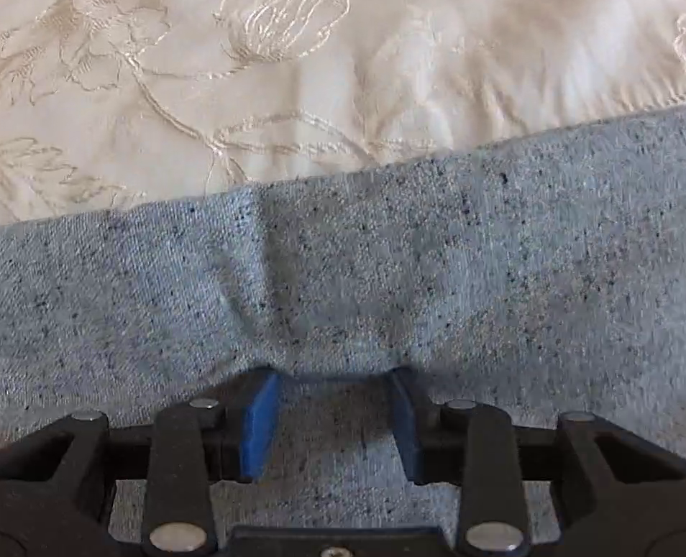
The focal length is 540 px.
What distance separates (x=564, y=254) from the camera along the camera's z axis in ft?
0.48

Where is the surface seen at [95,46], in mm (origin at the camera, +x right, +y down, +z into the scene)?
(-97, -90, 181)

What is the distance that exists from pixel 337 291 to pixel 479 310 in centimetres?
4.0

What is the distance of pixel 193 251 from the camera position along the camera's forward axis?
15.3 centimetres

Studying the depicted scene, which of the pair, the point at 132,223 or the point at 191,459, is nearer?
the point at 191,459

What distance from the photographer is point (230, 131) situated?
0.17 m

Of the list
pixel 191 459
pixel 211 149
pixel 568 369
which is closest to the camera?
pixel 191 459

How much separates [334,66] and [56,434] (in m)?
0.15

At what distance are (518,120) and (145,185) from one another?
0.13 metres

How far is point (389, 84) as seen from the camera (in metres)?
0.18

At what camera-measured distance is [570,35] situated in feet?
0.59

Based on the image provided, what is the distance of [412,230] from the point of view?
0.505 feet

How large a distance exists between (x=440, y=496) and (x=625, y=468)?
68 millimetres

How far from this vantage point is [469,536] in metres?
0.06

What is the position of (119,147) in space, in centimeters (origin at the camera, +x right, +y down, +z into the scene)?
(-7.8, -4.5, 17.0)

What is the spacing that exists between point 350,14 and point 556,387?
0.15 meters

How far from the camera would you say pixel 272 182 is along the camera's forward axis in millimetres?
165

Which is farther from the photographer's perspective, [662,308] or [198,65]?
[198,65]

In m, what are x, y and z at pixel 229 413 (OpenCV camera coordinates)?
(-0.022, 0.027, 0.101)

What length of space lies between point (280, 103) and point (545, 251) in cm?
9.9

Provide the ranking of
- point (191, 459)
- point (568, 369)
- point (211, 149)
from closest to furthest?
point (191, 459) → point (568, 369) → point (211, 149)

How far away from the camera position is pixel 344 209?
156mm

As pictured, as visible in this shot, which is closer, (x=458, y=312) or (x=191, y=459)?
(x=191, y=459)
